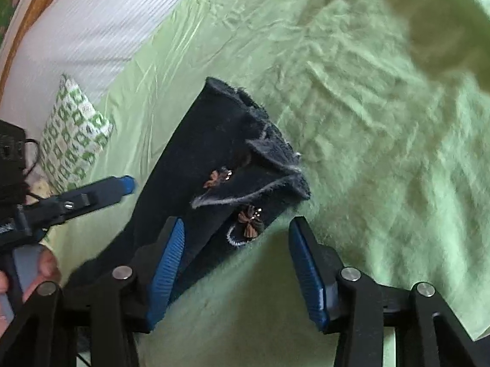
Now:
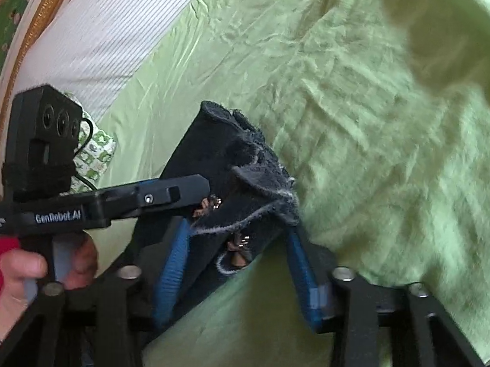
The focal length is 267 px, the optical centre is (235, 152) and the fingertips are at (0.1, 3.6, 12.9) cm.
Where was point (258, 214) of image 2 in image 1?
[269, 188]
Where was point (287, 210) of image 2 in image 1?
[298, 184]
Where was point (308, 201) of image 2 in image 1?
[314, 173]
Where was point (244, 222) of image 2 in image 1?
[256, 195]
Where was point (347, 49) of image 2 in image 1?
[350, 36]
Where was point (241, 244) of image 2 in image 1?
[254, 216]
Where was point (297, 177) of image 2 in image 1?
[303, 152]
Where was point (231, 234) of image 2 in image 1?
[243, 205]
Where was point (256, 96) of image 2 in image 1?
[261, 78]
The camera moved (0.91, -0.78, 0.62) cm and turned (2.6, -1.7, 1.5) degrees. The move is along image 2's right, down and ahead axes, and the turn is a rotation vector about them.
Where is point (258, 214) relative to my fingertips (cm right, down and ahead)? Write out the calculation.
Match in image 1: (269, 188)
Lens distortion: small
With the camera's turn undone = (269, 188) rotated by (-2.6, 1.7, -1.5) degrees = (278, 200)
Parallax in x = 278 - 258 = 20 px
Pixels from centre = 278 - 235 = 43 px
Depth = (focal length · move right - pixels from centre · move ahead) / parallax = (267 · 0.91 - 43 · 0.62) / 20 = (242.97 - 26.66) / 20 = 216.31 / 20 = 10.8 cm
Right of the camera = (x - centre x) · depth / focal length = (258 - 235) · 10.8 / 267 = 0.9 cm
Down from the camera = (y - centre y) · depth / focal length = (214 - 152) · 10.8 / 267 = 2.5 cm
From the fingertips = (right, down, depth) - fingertips = (0.9, 2.5, 10.8) - (0.1, 3.6, 12.9) = (0.8, -1.1, -2.1) cm
Between the fingers? maybe
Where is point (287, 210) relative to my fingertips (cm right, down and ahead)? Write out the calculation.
Match in image 1: (298, 184)
Lens distortion: too large to triangulate
Estimated depth ≈ 11.2 cm
Right of the camera = (x - centre x) · depth / focal length = (287 - 235) · 11.2 / 267 = 2.2 cm
Down from the camera = (y - centre y) · depth / focal length = (210 - 152) · 11.2 / 267 = 2.4 cm
From the fingertips = (right, down, depth) - fingertips = (2.2, 2.4, 11.2) - (0.1, 3.6, 12.9) = (2.1, -1.2, -1.7) cm
Between the fingers? maybe
